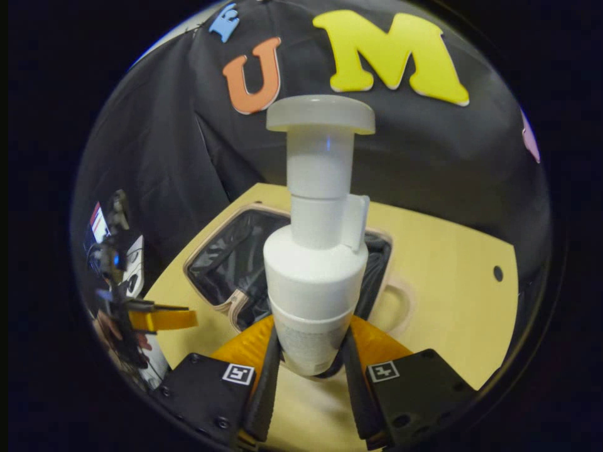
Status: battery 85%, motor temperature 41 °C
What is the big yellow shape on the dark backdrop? The letter M
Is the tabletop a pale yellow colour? Yes, the tabletop is pale yellow.
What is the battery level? 85%
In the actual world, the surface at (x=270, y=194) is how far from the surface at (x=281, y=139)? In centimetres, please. 23.1 cm
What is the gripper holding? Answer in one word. Bottle
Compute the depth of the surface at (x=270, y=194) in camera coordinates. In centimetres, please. 73.9 cm
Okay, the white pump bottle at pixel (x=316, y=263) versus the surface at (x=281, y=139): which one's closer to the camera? the white pump bottle at pixel (x=316, y=263)
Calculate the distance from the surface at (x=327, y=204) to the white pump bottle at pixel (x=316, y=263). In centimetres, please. 2.5 cm
